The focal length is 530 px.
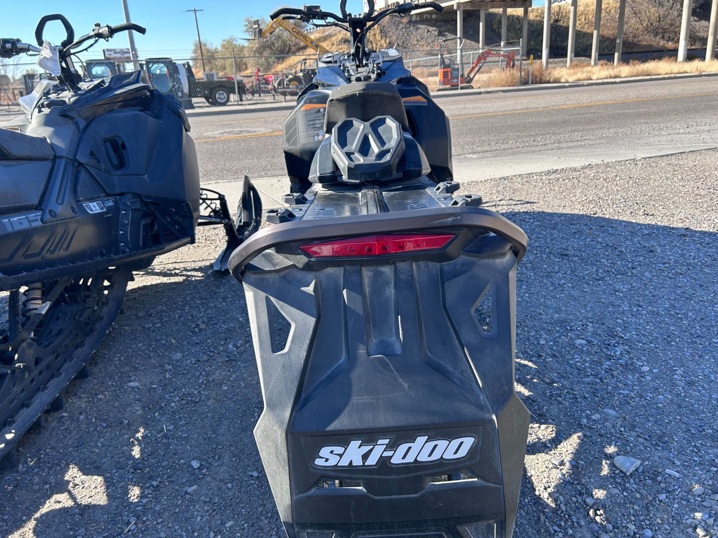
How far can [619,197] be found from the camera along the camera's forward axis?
6.10 metres

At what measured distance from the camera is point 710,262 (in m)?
4.29

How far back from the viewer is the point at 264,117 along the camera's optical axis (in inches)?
658

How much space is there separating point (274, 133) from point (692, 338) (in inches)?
419

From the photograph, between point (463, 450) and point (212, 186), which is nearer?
point (463, 450)

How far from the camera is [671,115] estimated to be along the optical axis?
39.4ft

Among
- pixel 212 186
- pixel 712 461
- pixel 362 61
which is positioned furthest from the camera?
pixel 212 186

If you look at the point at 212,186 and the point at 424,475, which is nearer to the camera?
the point at 424,475

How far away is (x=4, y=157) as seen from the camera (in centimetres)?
265

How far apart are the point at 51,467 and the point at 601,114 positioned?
13297 mm

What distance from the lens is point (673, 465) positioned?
7.48 ft

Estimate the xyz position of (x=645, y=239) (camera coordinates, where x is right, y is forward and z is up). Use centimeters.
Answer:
(260, 481, 27)

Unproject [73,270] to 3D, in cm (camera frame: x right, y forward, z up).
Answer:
(-154, 284, -1)

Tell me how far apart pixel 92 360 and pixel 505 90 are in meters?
21.6

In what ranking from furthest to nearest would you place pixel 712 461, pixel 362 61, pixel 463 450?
pixel 362 61
pixel 712 461
pixel 463 450

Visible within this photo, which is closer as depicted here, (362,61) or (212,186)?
(362,61)

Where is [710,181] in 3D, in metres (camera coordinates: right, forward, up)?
(4.35, 6.58, 1.08)

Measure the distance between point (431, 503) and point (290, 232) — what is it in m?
0.91

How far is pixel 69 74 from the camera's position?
3.78 m

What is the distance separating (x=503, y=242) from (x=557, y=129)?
10.2 metres

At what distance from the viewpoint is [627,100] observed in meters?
14.8

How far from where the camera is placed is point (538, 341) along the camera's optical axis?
327cm

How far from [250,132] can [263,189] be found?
618cm
